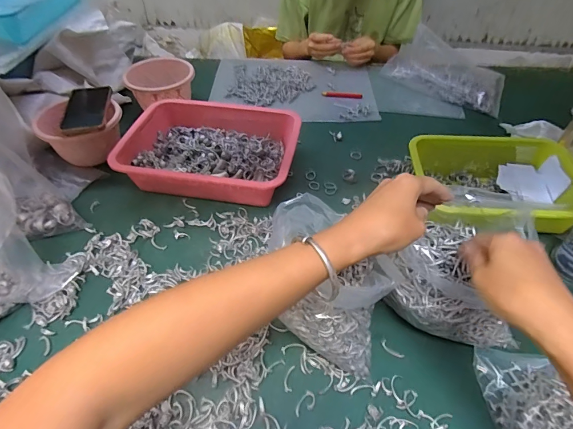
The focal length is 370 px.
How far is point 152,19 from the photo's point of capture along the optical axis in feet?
5.594

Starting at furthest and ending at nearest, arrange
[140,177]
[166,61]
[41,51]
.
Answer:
1. [166,61]
2. [41,51]
3. [140,177]

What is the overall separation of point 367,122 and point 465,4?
3.992 feet

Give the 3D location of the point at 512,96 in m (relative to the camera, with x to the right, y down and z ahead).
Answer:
(0.634, -0.330, 1.025)

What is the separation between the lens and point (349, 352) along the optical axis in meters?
0.414

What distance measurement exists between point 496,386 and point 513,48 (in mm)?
1809

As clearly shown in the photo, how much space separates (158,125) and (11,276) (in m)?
0.354

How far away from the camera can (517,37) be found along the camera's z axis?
1.685m

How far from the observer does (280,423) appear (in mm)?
401

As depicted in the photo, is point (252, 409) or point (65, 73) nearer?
point (252, 409)

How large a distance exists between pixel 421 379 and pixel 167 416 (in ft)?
0.969

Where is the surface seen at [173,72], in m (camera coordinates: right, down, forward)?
(-0.262, -0.330, 0.848)

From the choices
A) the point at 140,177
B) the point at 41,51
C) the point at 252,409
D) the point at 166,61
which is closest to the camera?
the point at 252,409

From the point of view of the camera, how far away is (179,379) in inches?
9.25

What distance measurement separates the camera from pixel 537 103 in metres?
0.999

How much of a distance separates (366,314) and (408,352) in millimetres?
96

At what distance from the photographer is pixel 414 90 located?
909 mm

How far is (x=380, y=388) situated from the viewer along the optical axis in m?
0.427

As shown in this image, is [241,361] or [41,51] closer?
[241,361]

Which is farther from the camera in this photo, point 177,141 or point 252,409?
point 177,141

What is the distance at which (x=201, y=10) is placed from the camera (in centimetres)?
169.6

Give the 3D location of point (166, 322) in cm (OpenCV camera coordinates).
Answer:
(-7.5, 6.8, 23.0)

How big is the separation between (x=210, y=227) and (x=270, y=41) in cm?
104.1
